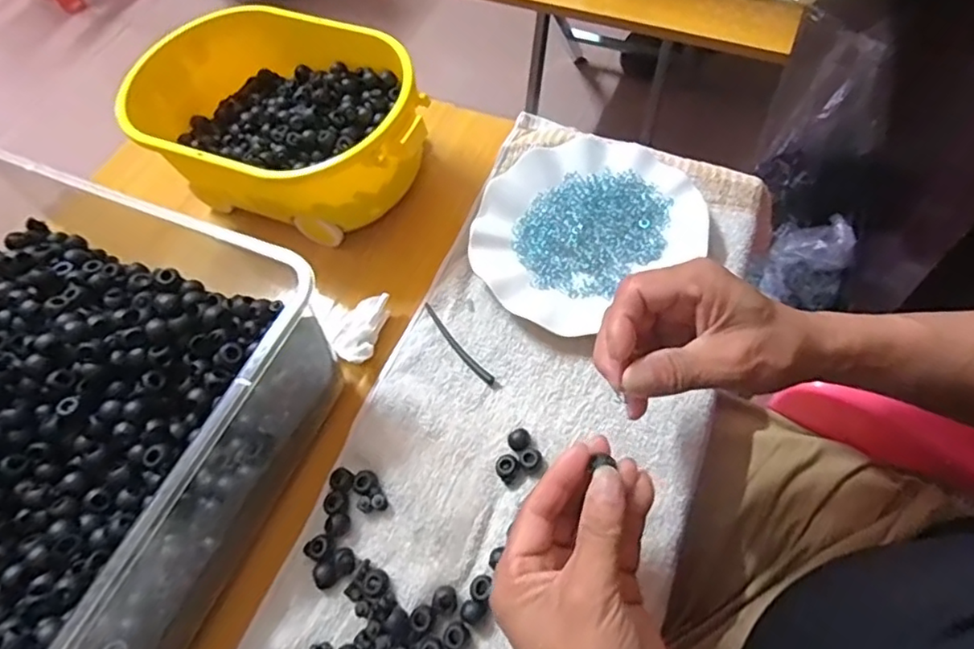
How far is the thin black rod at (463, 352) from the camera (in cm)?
45.2
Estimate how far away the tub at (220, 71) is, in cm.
51.4
